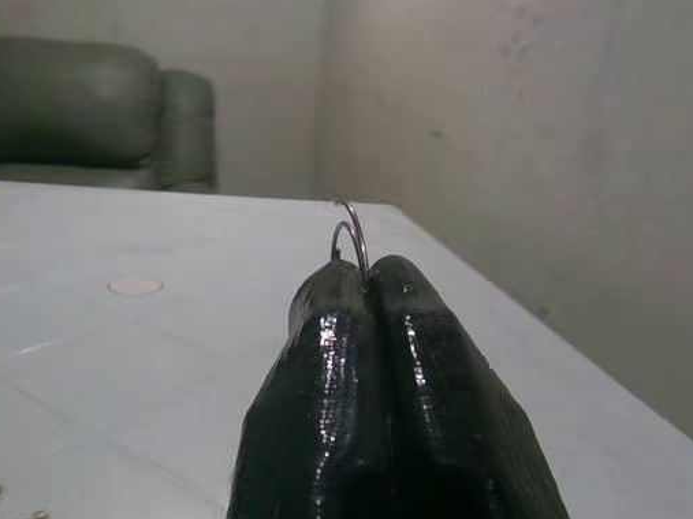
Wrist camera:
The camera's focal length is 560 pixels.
1. Is it the case that the spot at (533, 78) lies farther from the camera than the spot at (122, 313)?
[1] No
[2] Yes
[2]
2. What margin of depth does the spot at (166, 202) have over the spot at (688, 481)?
[1] 100 millimeters
[2] 302 millimeters
[3] 174 millimeters
[4] 526 millimeters
[4]
3. How far is the spot at (190, 346) from where the picture was taken?
[1] 192 millimeters
[2] 409 millimeters
[3] 90 millimeters
[2]
